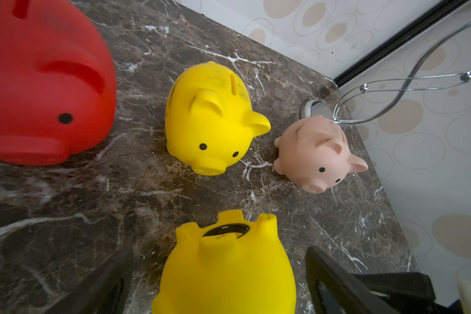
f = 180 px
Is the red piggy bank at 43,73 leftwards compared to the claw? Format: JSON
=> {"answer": true}
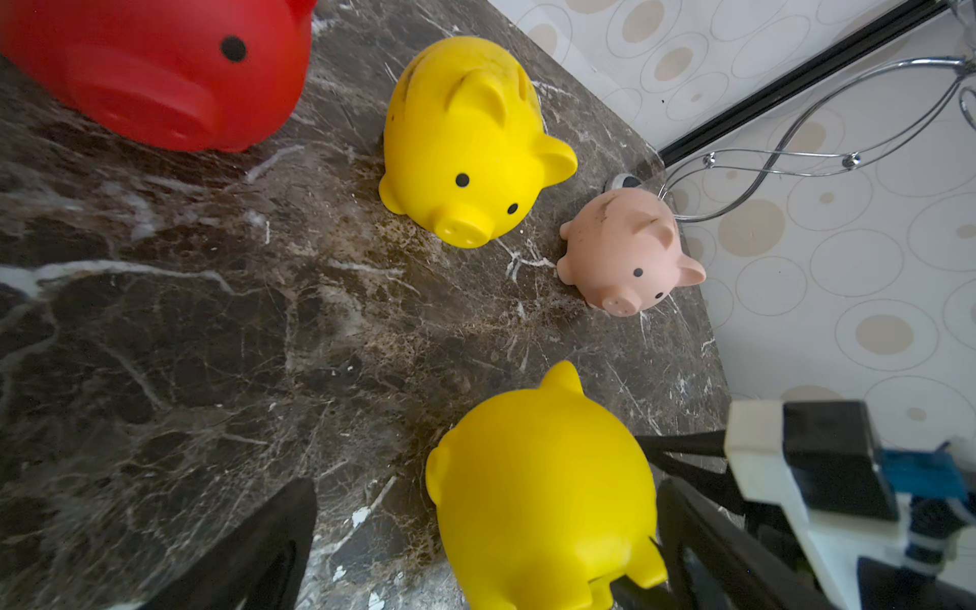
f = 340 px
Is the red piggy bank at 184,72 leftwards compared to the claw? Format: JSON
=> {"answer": true}
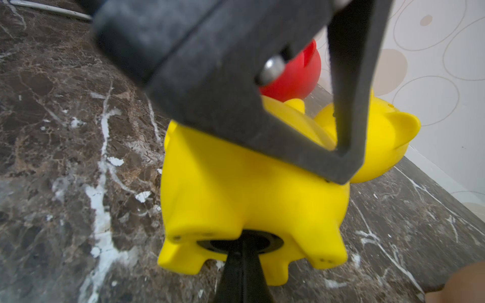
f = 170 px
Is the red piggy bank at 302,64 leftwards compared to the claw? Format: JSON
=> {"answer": false}
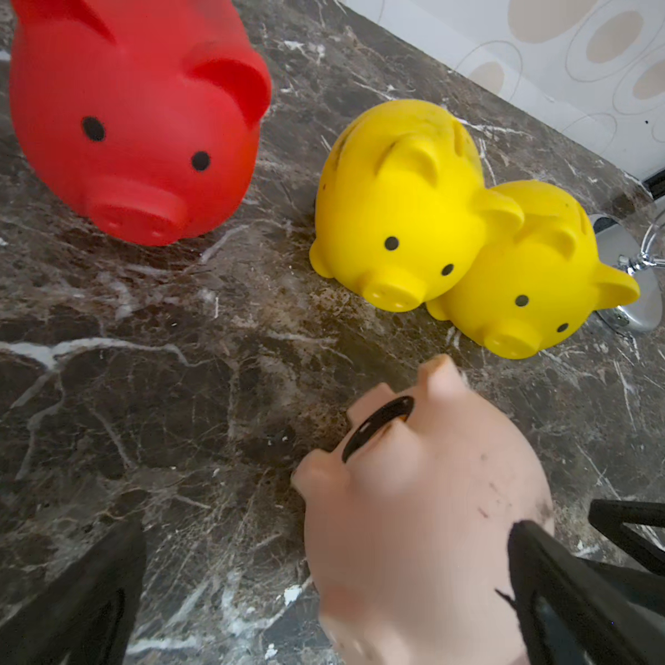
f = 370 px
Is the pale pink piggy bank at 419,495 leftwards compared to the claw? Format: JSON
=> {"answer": false}
